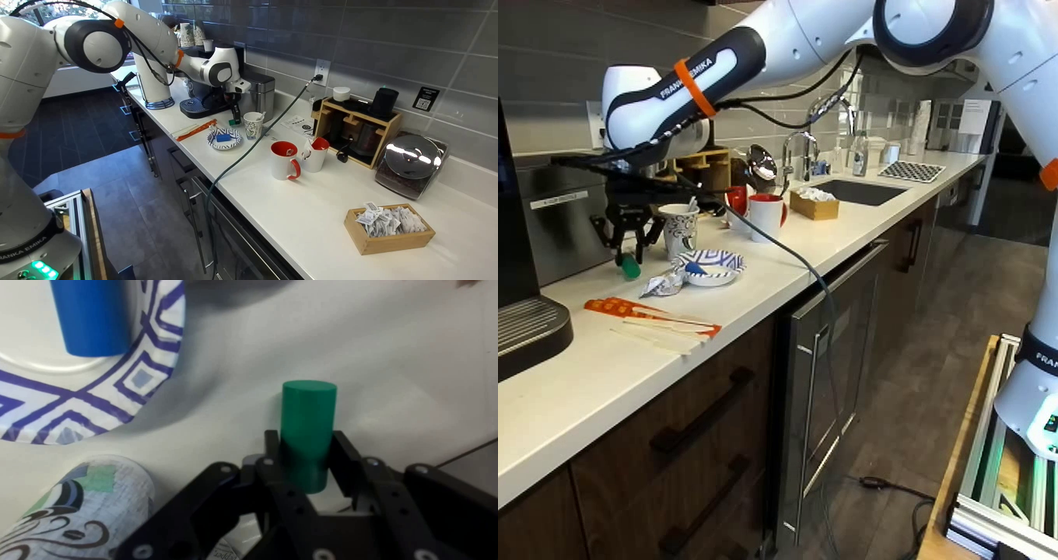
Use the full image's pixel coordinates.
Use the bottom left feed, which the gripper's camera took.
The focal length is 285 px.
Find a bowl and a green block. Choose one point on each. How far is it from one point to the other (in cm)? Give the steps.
Bowl: pixel (74, 405), depth ≈ 15.5 cm
Green block: pixel (308, 408), depth ≈ 14.8 cm
Difference in the image plane ≈ 12.6 cm
Depth difference = 15.5 − 14.8 = 0.7 cm
Distance = √(difference in the image plane² + depth difference²) = √(12.6² + 0.7²) = 12.6 cm
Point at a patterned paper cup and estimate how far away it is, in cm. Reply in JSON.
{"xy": [116, 494], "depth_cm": 16.0}
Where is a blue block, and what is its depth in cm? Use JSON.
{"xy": [93, 318], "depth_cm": 13.2}
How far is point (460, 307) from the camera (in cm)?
17.0
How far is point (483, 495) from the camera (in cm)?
10.3
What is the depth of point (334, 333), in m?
0.171
